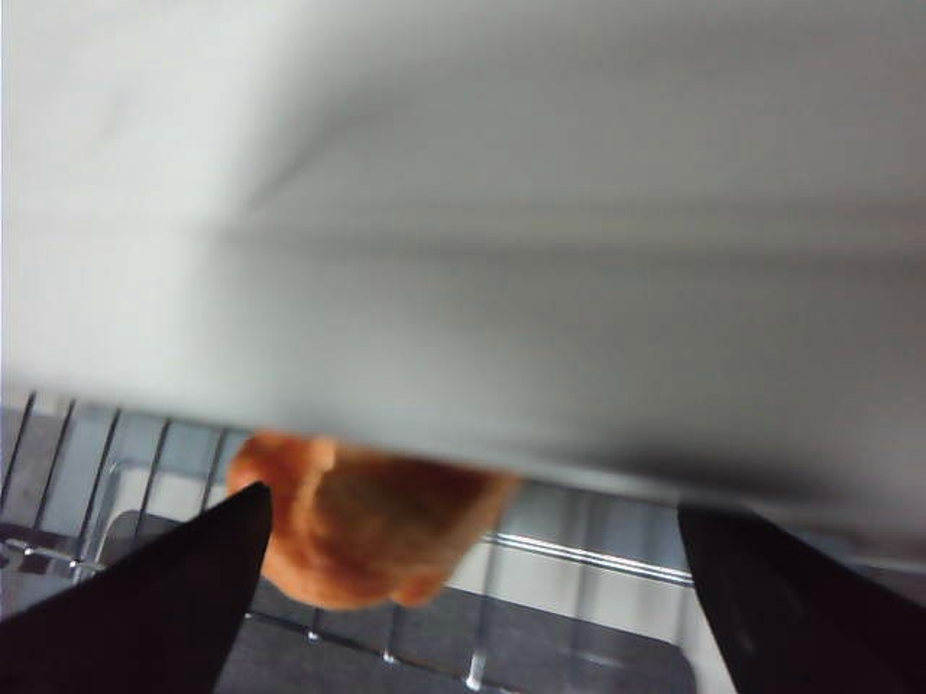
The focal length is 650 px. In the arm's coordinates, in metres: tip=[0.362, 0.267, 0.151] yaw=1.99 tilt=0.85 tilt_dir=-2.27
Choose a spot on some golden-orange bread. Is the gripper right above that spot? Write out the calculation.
Golden-orange bread: pixel (374, 527)
Where the gripper would land: (616, 545)
Gap right in the image: about -0.029 m
Gap up in the image: about -0.003 m
Image right, in the arm's axes = (cos(yaw), sin(yaw)) = (cos(1.99), sin(1.99)) = (-0.407, 0.913)
Image up, in the arm's axes = (-sin(yaw), cos(yaw)) = (-0.913, -0.407)
Move = gap right * image right + gap up * image up = -0.029 * (-0.407, 0.913) + (-0.003) * (-0.913, -0.407) = (0.015, -0.025) m
Goal = tip + move = (0.362, 0.267) + (0.015, -0.025) = (0.377, 0.242) m
Length of the move = sqrt(0.015^2 + (-0.025)^2) = 0.029 m
Lined up (within 0.02 m)? 0.029 >= 0.02, so no
